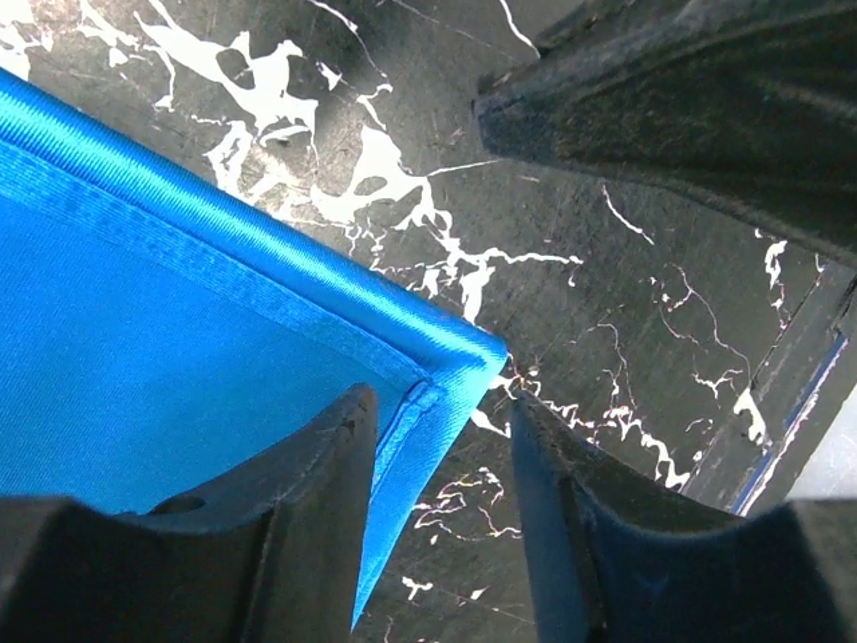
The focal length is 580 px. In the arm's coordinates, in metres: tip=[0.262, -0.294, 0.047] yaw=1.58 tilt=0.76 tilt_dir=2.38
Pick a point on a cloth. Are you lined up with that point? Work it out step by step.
Cloth: pixel (135, 328)
Where the gripper would land if lowered vertically: (400, 367)
Error right in the image ~ -0.064 m
Error up in the image ~ 0.024 m
Image right, in the arm's axes = (cos(yaw), sin(yaw)) = (cos(1.58), sin(1.58)) = (-0.009, 1.000)
Image up, in the arm's axes = (-sin(yaw), cos(yaw)) = (-1.000, -0.009)
Move = error right * image right + error up * image up = -0.064 * (-0.009, 1.000) + 0.024 * (-1.000, -0.009) = (-0.023, -0.064) m
Goal = tip + move = (0.262, -0.294) + (-0.023, -0.064) = (0.239, -0.358) m
Distance to move = sqrt((-0.023)**2 + (-0.064)**2) = 0.068 m
Lined up (within 0.02 m)? 0.068 >= 0.02, so no
